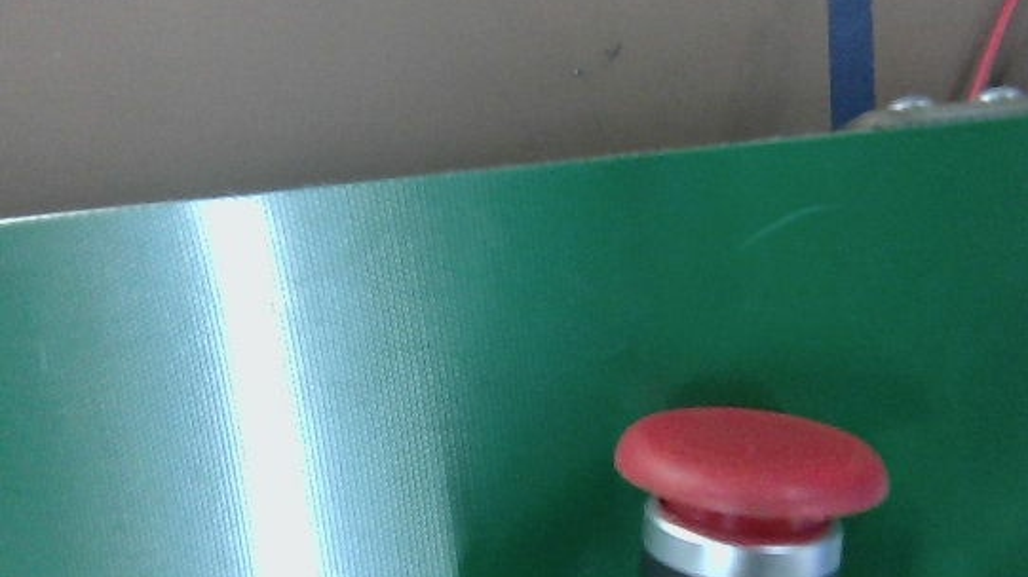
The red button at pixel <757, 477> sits 5.0in from the camera.
